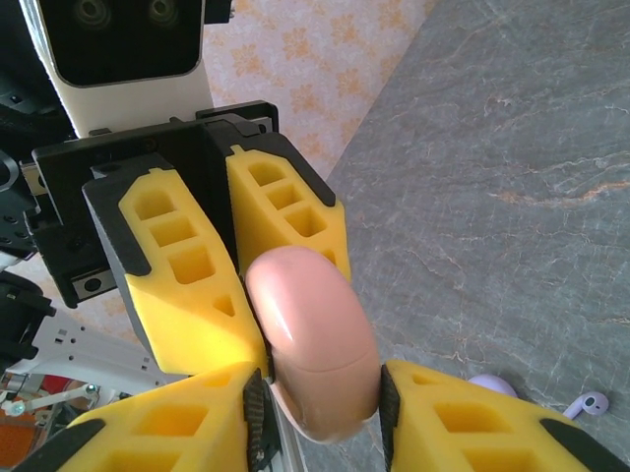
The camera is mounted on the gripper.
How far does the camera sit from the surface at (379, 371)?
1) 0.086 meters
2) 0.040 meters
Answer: 1
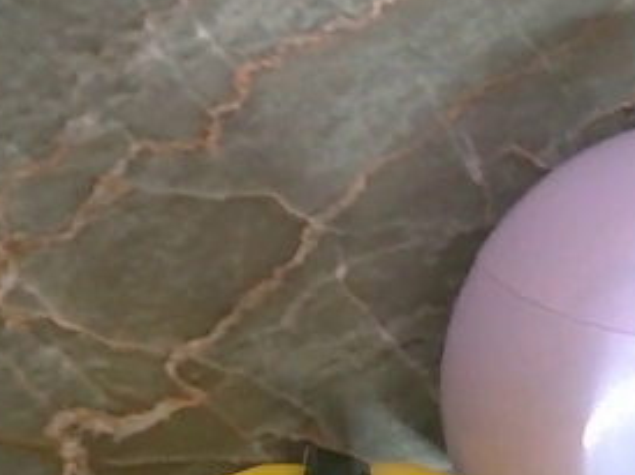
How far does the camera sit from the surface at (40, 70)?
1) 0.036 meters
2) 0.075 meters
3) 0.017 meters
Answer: 2
